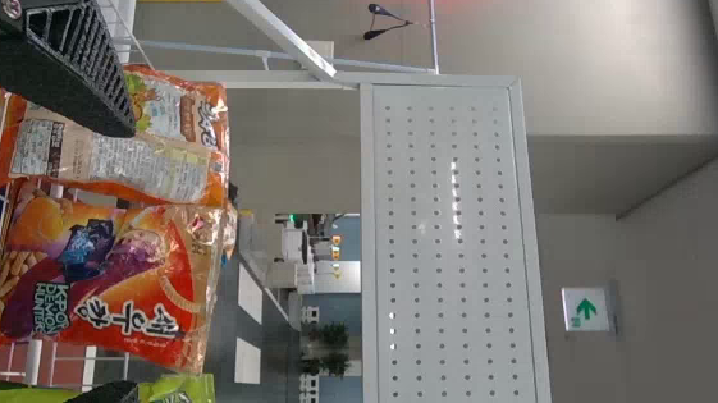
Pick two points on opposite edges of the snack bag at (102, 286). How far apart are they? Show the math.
Actual size: about 13.2 cm
Endpoints: (94, 344), (114, 207)
Size in pixels = sqrt((114 - 94)^2 + (344 - 207)^2) = 138 px
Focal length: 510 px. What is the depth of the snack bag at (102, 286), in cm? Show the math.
Distance from the camera = focal length * actual size / size in pixels = 510 * 13.2 / 138 = 48.8 cm
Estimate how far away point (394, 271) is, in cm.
54.2
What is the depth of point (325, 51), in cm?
185.2
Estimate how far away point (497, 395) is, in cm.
50.7
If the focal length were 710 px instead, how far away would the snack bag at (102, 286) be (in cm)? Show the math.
Distance from the camera = focal length * actual size / size in pixels = 710 * 13.2 / 138 = 67.9 cm
